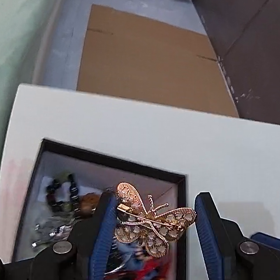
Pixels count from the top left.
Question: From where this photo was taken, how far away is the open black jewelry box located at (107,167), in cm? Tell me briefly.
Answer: From the lens, the open black jewelry box located at (107,167) is about 17.4 cm away.

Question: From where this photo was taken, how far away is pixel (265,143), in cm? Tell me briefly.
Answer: From the lens, pixel (265,143) is about 32.5 cm away.

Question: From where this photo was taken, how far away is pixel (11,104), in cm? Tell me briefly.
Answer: From the lens, pixel (11,104) is about 24.8 cm away.

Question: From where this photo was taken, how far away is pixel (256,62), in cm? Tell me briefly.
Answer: From the lens, pixel (256,62) is about 97.3 cm away.

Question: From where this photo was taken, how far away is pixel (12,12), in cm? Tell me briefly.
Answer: From the lens, pixel (12,12) is about 30.2 cm away.

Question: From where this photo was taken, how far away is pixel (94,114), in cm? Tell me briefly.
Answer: From the lens, pixel (94,114) is about 25.3 cm away.

